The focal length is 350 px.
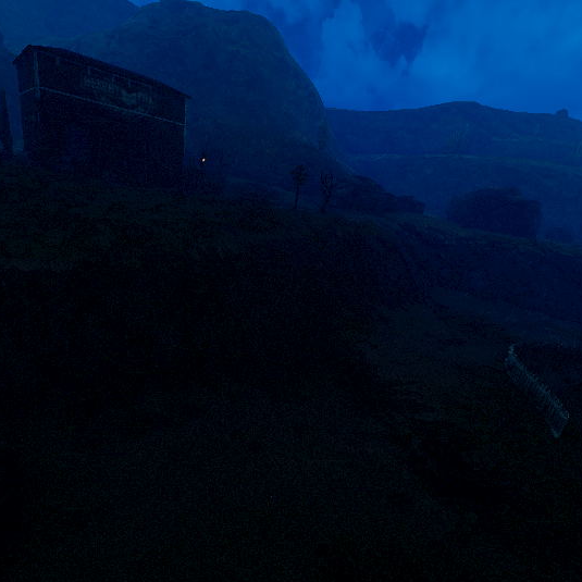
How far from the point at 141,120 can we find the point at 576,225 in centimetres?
6001

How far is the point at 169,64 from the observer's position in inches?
2238

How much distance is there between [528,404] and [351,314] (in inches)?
378

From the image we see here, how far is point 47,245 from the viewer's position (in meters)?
14.7

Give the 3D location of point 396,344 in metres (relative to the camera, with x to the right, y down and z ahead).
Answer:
(5.58, 2.86, 18.06)

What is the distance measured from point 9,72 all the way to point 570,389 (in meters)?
65.2

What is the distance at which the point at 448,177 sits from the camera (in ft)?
215

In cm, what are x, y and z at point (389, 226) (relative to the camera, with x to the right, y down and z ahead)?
(960, -609, 3390)

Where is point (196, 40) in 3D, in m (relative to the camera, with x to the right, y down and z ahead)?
(-15.09, -39.82, 59.11)

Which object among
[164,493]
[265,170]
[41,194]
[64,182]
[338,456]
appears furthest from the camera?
[265,170]

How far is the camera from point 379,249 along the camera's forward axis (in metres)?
25.7

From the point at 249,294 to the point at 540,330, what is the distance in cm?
2147

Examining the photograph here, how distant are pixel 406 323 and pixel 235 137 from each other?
1433 inches

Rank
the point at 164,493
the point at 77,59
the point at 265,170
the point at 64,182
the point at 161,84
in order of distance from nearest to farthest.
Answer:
the point at 164,493, the point at 64,182, the point at 77,59, the point at 161,84, the point at 265,170

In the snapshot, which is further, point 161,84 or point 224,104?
point 224,104

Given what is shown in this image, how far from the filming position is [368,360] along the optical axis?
16960 millimetres

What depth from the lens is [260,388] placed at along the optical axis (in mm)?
15363

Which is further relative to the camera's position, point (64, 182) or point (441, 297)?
point (441, 297)

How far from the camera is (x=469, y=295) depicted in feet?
100

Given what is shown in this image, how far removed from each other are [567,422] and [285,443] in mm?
10301

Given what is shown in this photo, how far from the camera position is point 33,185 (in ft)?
62.9

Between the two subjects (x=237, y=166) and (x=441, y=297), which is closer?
(x=441, y=297)

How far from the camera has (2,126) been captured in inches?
1092
